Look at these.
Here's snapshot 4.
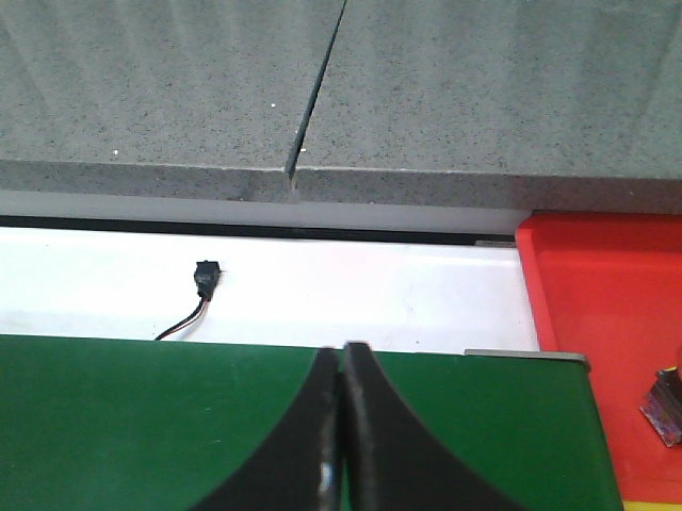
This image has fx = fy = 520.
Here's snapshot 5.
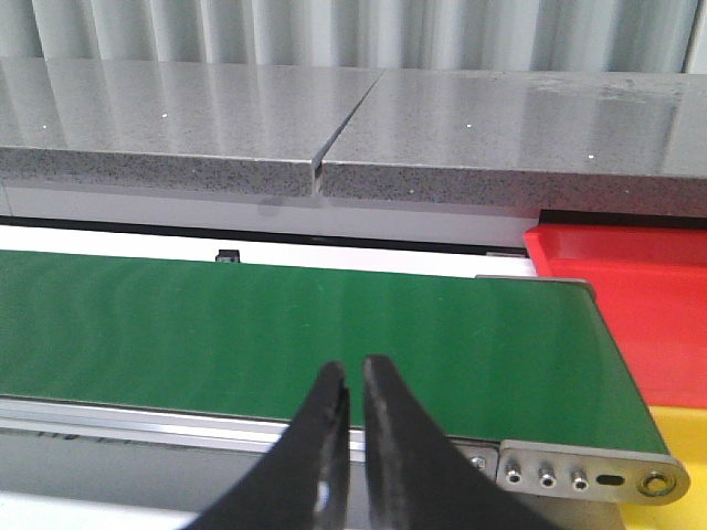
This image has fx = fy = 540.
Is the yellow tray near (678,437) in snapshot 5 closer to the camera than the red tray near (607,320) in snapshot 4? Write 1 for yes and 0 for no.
1
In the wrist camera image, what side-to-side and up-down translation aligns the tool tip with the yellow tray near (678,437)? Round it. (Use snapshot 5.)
7 inches right, then 6 inches down
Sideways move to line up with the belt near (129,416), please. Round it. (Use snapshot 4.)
5 inches left
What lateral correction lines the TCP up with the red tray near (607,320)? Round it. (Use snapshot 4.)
9 inches right
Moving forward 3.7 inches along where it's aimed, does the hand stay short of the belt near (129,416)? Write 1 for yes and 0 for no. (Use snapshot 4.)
1
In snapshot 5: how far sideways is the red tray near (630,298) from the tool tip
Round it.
9 inches right
